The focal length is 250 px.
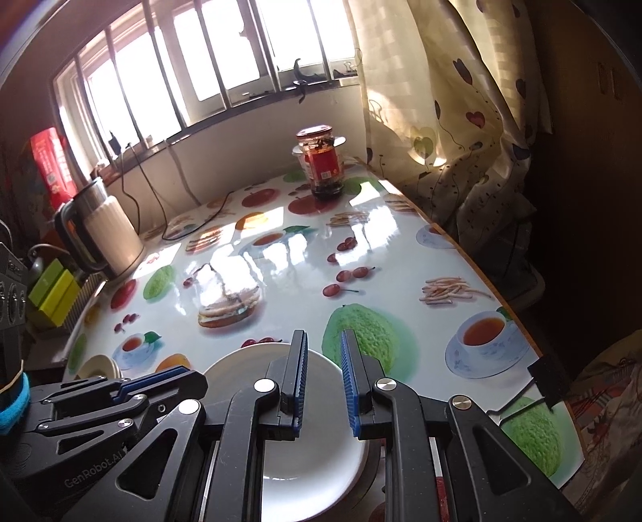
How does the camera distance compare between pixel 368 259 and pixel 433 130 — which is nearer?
pixel 368 259

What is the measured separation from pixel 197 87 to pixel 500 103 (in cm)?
76.1

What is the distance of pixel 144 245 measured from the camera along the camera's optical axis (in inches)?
21.60

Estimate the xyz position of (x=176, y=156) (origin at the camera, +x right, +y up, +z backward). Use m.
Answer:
(-0.410, 0.333, -0.559)

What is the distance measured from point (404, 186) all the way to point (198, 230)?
19.46 inches

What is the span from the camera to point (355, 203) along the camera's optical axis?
0.424m

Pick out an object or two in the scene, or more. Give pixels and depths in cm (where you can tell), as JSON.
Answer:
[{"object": "white kettle", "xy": [108, 237], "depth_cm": 39.4}, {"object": "black binder clip", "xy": [550, 382]}]

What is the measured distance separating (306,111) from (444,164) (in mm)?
376

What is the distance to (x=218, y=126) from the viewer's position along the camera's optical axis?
537mm

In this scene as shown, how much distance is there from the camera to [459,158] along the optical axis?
0.444 meters

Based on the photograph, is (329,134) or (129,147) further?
(129,147)

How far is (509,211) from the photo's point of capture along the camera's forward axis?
534 mm

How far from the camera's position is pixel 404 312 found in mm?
243

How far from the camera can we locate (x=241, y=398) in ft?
0.236

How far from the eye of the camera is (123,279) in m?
0.443

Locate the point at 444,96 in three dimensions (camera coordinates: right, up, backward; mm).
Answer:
(290, 413, -415)

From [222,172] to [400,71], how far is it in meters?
0.527

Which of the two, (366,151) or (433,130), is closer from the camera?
(433,130)
